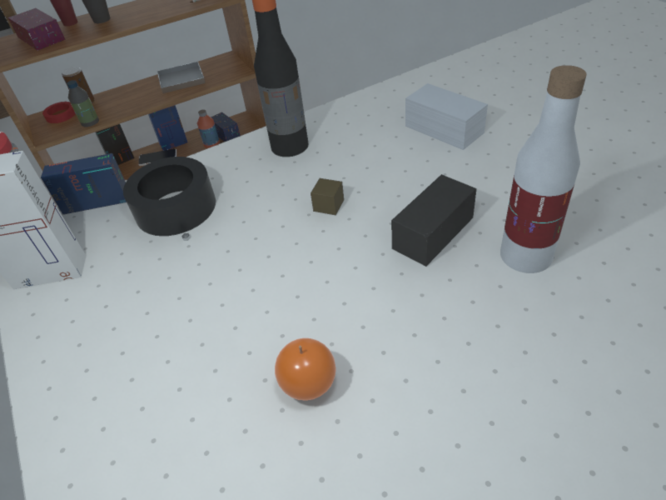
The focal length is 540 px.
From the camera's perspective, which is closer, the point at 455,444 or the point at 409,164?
the point at 455,444

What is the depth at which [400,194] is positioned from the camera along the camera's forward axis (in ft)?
2.42

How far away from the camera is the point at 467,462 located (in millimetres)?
473

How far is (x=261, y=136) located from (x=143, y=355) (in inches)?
16.72

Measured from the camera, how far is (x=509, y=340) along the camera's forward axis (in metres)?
0.56

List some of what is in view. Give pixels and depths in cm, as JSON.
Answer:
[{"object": "bottle", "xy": [278, 84], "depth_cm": 74.0}, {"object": "box", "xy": [32, 229], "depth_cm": 61.9}, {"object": "block", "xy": [445, 116], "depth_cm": 78.3}]

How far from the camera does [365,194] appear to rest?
745 mm

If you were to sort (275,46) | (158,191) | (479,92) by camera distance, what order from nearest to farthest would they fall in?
(275,46) → (158,191) → (479,92)

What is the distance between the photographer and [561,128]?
49.8 cm

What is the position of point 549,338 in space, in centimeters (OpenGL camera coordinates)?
(22.3, -9.2, -55.4)

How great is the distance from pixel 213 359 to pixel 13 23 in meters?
1.58

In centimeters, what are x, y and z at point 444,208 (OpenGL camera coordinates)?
(13.2, 4.9, -63.5)

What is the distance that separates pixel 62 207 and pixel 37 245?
0.15m

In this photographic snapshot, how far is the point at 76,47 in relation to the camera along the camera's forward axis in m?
1.62

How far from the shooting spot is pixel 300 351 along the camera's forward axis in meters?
0.50

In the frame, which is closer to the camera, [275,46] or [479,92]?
[275,46]

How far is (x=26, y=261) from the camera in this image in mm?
649

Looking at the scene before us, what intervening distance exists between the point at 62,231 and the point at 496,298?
520mm
